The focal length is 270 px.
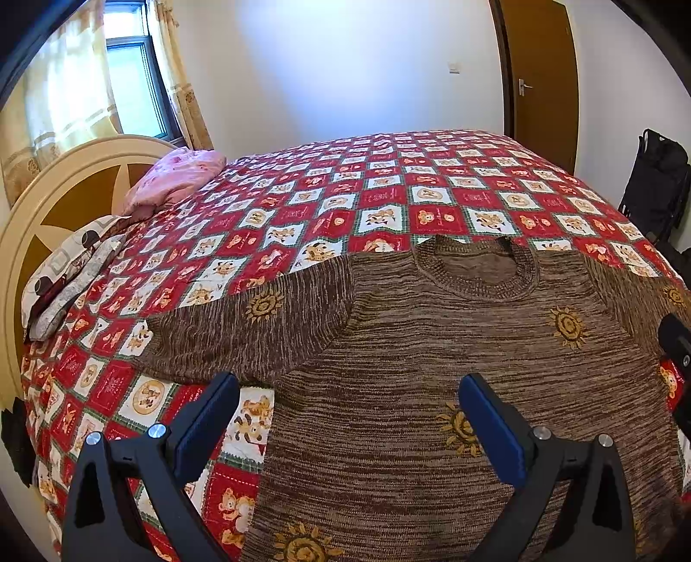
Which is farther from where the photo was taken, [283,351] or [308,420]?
[283,351]

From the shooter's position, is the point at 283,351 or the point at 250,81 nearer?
the point at 283,351

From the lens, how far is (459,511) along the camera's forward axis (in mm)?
129

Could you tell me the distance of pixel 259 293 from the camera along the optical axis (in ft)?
1.152

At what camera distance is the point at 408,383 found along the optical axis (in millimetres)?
212

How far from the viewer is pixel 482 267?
0.996ft

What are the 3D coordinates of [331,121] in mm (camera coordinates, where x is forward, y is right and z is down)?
(1830, -137, -1450)

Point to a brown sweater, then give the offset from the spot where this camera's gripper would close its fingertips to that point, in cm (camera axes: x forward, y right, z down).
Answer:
[432,368], offset (8.8, 7.4, 2.6)

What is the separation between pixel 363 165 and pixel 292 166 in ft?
0.981

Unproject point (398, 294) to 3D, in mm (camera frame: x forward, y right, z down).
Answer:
(291, 56, -4)

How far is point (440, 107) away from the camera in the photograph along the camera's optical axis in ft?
5.460

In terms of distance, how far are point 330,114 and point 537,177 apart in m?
1.849

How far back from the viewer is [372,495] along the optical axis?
152 mm

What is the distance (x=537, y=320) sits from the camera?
23.0 centimetres

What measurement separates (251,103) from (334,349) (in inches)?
93.28

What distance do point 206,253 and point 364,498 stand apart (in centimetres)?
51.1

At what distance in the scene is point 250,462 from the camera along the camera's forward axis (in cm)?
18.2
